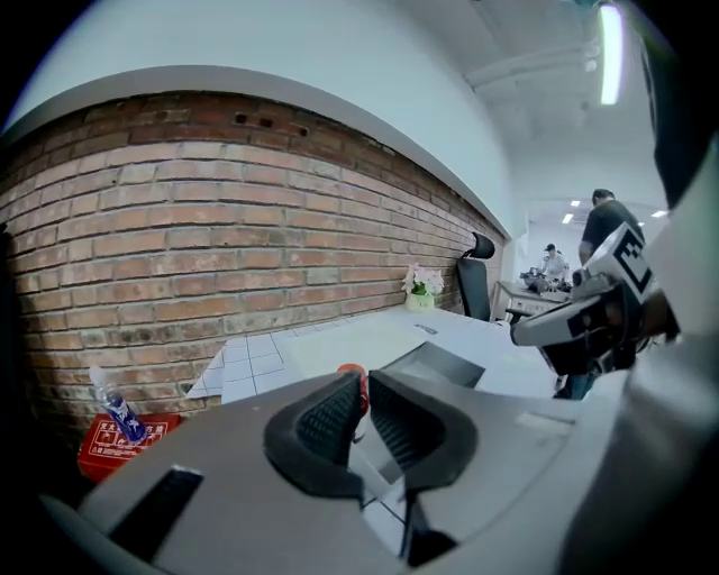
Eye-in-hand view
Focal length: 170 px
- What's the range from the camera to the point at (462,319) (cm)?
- Approx. 61.7 centimetres.
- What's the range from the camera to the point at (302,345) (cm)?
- Approx. 27.0 centimetres.
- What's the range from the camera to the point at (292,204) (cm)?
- Approx. 44.4 centimetres.
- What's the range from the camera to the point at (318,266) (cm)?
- Approx. 52.5 centimetres.
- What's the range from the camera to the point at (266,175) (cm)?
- Approx. 38.4 centimetres.
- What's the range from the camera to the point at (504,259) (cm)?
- Approx. 224.7 centimetres.
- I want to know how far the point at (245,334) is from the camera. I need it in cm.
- Approx. 41.6 centimetres.
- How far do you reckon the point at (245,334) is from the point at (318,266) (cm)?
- Approx. 29.7 centimetres.
